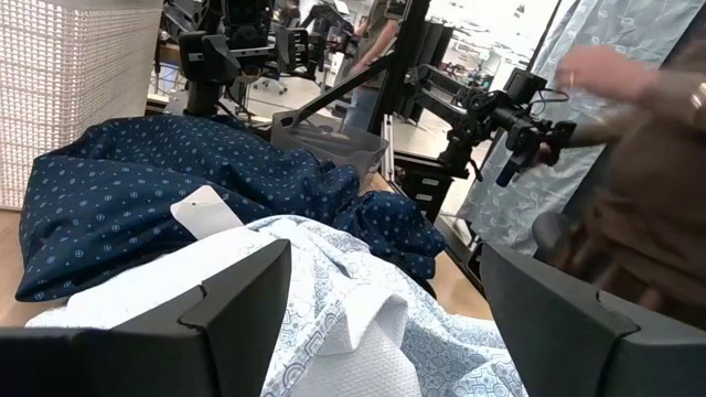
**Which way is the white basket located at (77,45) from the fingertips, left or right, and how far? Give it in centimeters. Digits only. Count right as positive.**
-26.2

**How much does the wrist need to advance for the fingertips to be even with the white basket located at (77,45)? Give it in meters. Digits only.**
0.250

